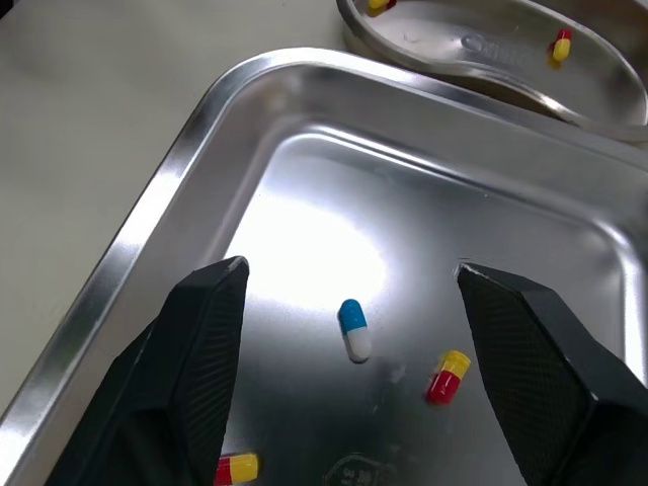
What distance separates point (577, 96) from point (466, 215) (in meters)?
0.107

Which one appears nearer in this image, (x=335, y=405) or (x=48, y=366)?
(x=48, y=366)

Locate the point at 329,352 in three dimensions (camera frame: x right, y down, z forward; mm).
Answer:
(2, 38, 140)

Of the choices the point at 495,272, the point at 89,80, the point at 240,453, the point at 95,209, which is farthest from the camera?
the point at 89,80

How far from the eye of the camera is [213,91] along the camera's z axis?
153 mm

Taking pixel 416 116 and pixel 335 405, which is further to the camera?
pixel 416 116

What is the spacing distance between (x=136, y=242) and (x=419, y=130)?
4.73 inches

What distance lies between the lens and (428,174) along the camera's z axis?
177 mm

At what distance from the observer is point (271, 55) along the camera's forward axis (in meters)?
0.163

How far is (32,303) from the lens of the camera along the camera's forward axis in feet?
0.454

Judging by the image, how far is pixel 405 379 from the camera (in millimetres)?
139

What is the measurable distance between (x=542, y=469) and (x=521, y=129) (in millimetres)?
132

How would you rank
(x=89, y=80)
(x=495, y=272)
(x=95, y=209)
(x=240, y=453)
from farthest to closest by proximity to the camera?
(x=89, y=80), (x=95, y=209), (x=240, y=453), (x=495, y=272)

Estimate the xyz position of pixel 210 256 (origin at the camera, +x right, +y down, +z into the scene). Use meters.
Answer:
(-0.043, 0.004, 0.147)

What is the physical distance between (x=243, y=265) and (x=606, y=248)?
0.154 metres

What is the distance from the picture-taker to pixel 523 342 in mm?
72

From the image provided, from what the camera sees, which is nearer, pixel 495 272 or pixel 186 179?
pixel 495 272

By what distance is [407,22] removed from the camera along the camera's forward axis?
223 millimetres

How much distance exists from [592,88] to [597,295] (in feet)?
0.397

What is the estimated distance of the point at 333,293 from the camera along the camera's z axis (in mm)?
150

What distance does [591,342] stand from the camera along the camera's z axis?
64 millimetres

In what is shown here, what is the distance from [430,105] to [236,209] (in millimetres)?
90

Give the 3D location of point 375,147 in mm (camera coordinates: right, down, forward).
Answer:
(23, -44, 178)
